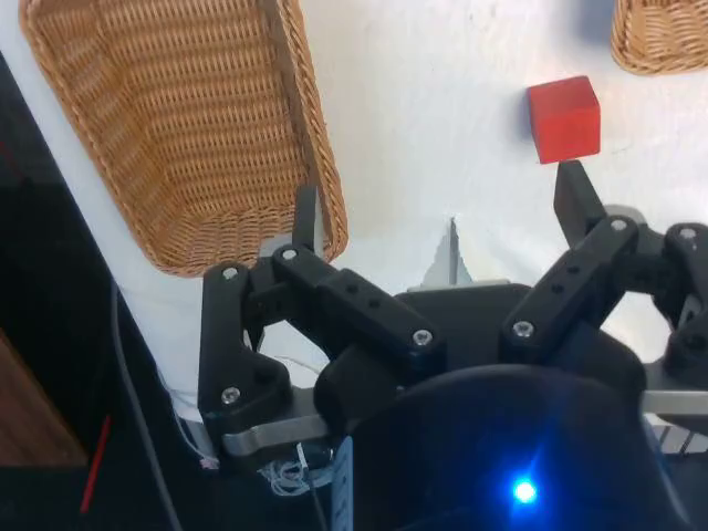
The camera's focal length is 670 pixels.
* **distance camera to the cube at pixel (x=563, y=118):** 55 centimetres
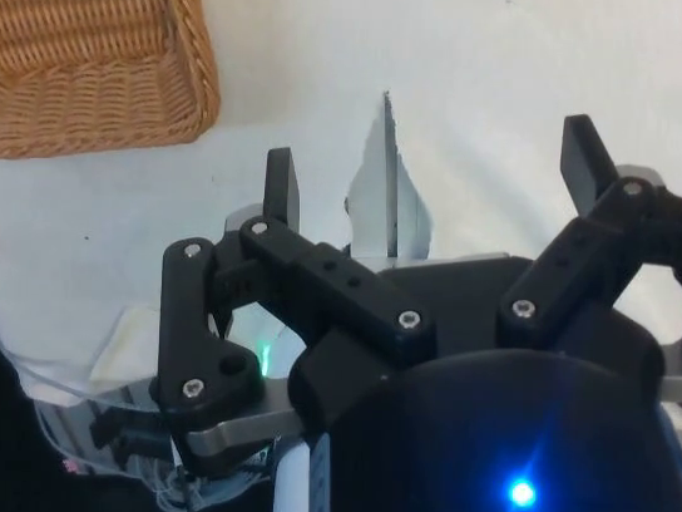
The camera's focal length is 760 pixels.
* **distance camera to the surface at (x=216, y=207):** 62 centimetres
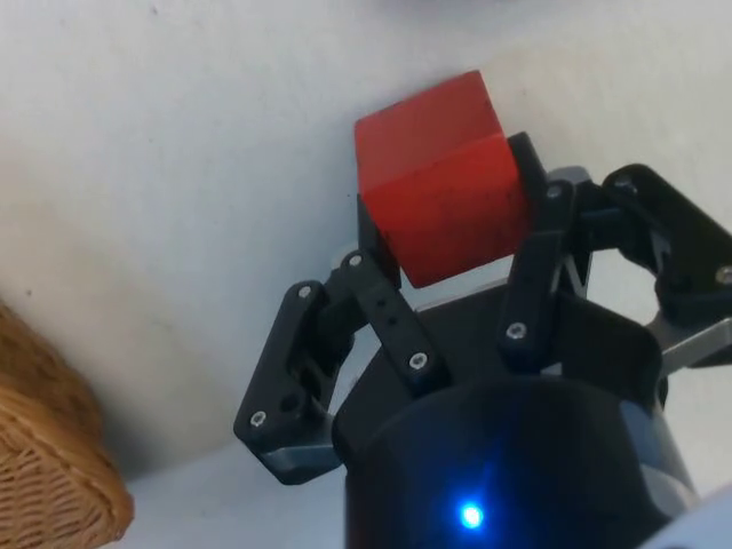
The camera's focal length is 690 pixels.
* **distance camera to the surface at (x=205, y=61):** 27 centimetres
